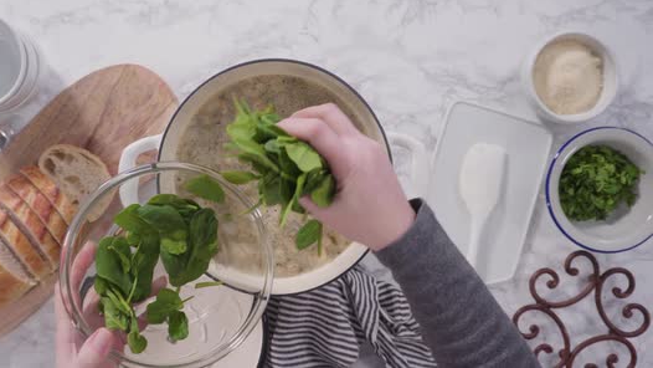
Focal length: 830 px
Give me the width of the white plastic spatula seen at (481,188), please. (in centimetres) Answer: ~5.0 centimetres
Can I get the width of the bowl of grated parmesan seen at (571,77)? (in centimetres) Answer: ~10.4 centimetres
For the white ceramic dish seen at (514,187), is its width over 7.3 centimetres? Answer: yes
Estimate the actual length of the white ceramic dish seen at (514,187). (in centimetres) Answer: ~20.6 centimetres
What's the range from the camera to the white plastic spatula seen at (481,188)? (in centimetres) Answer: ~96.3 centimetres
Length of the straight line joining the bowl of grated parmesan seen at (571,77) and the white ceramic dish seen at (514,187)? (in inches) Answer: ~5.6 inches
